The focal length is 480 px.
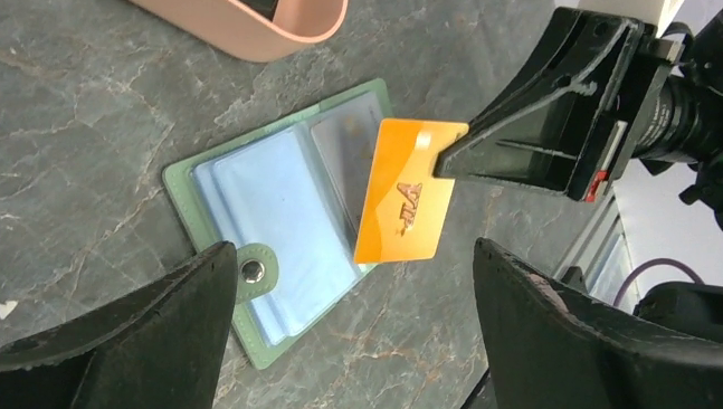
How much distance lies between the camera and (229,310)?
13.8 centimetres

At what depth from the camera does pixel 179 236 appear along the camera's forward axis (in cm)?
21.1

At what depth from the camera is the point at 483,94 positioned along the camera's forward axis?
16.91 inches

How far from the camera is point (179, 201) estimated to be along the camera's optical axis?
21.1cm

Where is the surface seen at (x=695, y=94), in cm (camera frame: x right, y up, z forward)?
(20.4, 6.7, 29.2)

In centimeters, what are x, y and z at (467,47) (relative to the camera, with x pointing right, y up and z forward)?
(9.2, 13.7, 41.7)

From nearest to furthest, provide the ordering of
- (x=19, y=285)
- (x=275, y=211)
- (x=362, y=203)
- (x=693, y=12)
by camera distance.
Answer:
(x=19, y=285) < (x=275, y=211) < (x=362, y=203) < (x=693, y=12)

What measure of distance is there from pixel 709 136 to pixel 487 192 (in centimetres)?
16.2

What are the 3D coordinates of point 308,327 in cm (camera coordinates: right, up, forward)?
(-2.8, -6.5, 25.6)

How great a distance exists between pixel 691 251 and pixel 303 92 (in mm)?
629

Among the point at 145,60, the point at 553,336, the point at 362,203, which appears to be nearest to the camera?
the point at 553,336

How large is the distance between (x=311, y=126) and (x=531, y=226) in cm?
29.3

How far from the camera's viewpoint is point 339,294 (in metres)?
0.266

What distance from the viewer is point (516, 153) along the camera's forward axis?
0.273 metres

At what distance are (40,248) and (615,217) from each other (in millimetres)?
697

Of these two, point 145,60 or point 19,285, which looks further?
point 145,60

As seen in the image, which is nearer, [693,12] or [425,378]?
[425,378]

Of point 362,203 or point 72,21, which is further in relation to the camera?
point 362,203

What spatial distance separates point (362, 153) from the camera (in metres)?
0.287

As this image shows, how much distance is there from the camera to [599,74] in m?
0.258

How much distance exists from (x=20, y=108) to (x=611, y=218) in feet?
2.254

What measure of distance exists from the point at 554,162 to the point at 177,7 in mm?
217

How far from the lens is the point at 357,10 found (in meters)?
0.313
